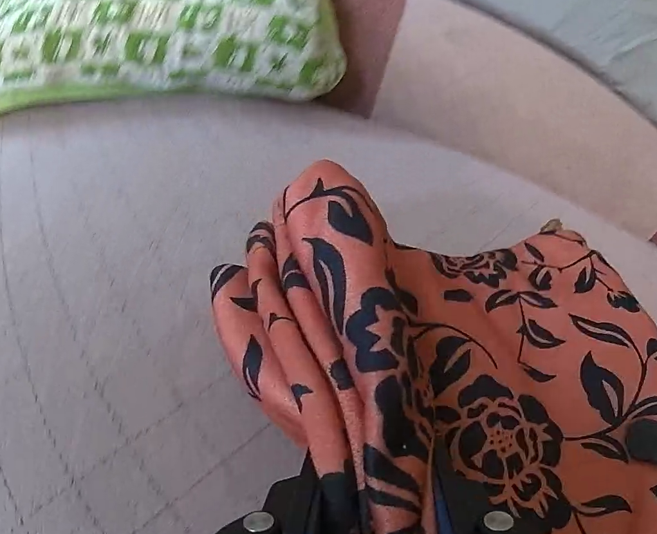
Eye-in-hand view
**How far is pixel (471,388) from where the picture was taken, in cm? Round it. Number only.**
15

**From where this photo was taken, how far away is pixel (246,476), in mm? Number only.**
148

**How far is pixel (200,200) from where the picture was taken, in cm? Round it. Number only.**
28

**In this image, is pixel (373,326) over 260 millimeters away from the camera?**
no

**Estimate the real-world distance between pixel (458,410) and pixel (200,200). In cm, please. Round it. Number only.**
23

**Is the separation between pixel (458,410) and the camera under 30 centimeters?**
yes

